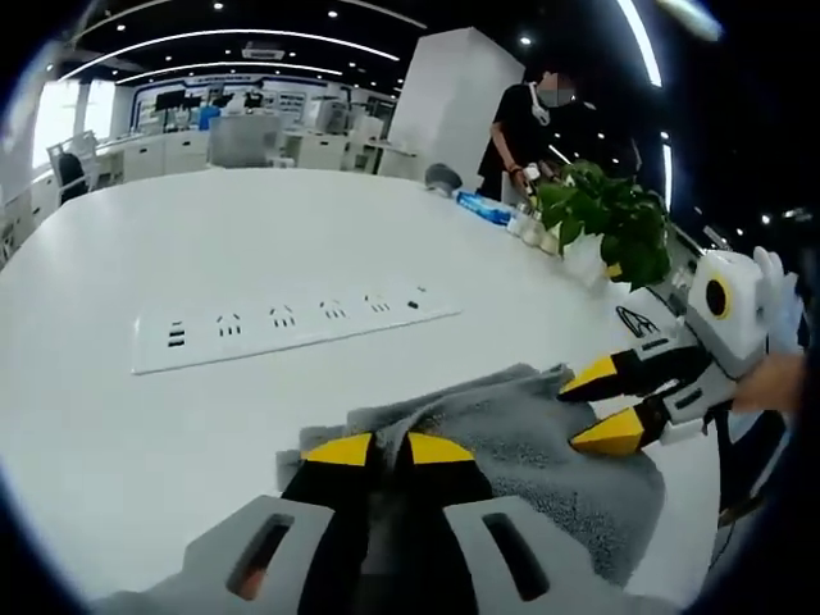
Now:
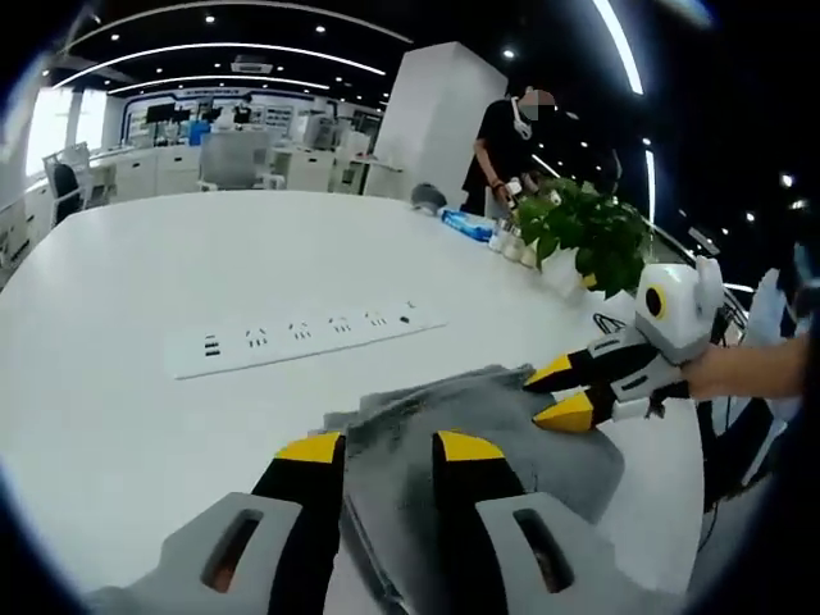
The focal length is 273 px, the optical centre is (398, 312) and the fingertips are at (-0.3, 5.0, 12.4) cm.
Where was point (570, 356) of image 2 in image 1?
[614, 358]
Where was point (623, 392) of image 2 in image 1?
[677, 411]
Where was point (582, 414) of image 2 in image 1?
[631, 438]
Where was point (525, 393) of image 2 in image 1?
[559, 404]
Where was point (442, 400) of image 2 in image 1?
[462, 414]
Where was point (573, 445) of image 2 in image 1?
[611, 470]
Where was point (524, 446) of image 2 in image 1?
[555, 471]
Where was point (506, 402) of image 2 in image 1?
[537, 417]
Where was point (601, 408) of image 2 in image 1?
[651, 429]
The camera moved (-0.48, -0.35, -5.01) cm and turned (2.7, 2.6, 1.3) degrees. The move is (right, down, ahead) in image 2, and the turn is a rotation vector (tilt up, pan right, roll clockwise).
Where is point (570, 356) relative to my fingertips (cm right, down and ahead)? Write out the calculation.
Match in image 1: (614, 358)
Lens distortion: too large to triangulate
Depth: about 21.8 cm
Right of the camera: about 16.3 cm
Down from the camera: about 4.2 cm
From the fingertips = (right, down, depth) - fingertips = (16.3, 4.2, 21.8) - (-0.3, 5.0, 12.4) = (16.6, -0.8, 9.4) cm
Between the fingers? no
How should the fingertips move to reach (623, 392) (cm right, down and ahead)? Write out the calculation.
Match in image 1: (677, 411)
Lens distortion: too large to triangulate
Depth: about 15.1 cm
Right of the camera: about 17.5 cm
Down from the camera: about 6.3 cm
From the fingertips = (right, down, depth) - fingertips = (17.5, 6.3, 15.1) - (-0.3, 5.0, 12.4) = (17.8, 1.3, 2.7) cm
Between the fingers? no
